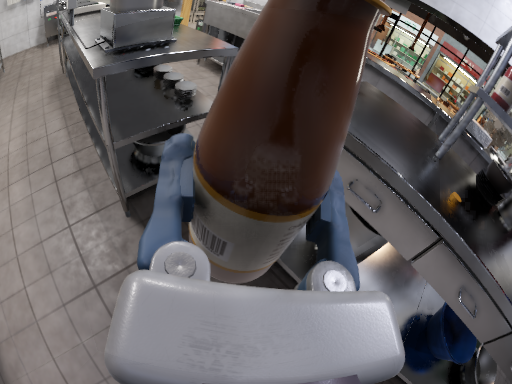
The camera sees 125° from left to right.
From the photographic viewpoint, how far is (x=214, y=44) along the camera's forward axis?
33.96 inches

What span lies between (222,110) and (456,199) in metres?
0.71

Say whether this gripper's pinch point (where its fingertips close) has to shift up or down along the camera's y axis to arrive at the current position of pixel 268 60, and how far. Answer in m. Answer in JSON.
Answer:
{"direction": "up", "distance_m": 0.021}

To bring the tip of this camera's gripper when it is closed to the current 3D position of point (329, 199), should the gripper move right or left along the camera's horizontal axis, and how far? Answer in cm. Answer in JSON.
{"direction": "right", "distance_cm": 3.5}

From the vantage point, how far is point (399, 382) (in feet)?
2.82

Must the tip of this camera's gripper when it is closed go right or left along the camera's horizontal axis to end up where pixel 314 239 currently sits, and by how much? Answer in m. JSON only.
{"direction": "right", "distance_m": 0.027}

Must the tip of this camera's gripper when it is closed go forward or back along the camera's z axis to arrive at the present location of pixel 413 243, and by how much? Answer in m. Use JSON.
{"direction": "forward", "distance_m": 0.398}

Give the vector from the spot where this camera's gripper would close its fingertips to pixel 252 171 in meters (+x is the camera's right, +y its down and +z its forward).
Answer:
(-0.001, 0.007, -0.052)

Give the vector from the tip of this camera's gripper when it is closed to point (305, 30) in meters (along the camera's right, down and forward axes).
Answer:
(0.013, -0.026, -0.075)

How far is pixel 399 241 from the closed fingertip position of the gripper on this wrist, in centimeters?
60.2

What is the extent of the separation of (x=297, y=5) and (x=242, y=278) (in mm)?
130

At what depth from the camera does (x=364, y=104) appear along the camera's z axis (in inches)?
29.06

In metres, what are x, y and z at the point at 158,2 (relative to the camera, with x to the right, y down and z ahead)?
(-0.366, -0.711, 0.622)

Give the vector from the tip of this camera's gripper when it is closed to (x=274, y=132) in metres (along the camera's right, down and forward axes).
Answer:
(0.006, -0.003, -0.059)

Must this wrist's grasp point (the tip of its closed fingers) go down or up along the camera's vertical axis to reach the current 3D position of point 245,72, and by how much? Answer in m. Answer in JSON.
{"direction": "up", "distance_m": 0.020}

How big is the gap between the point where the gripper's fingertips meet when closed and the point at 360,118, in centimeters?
63.2

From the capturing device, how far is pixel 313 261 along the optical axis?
1045mm

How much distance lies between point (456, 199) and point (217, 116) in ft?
2.34

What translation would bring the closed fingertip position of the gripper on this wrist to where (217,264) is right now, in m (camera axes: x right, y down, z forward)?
(-0.020, 0.052, -0.004)

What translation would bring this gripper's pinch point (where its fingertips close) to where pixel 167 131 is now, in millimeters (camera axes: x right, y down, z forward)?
(-563, -372, 1264)
